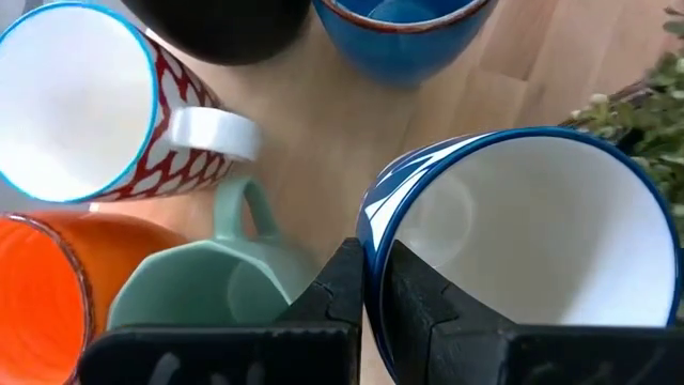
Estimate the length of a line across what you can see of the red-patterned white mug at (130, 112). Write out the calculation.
True size: about 7.2 cm
Opposite edges: (130, 24), (130, 198)
Size in pixels = 198 - 24 = 174 px
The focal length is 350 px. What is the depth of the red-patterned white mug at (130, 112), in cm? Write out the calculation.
Distance from the camera = focal length * true size / size in pixels = 350 * 7.2 / 174 = 14.5 cm
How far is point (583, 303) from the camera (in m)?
0.112
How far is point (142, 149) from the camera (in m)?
0.136
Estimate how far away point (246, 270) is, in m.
0.225
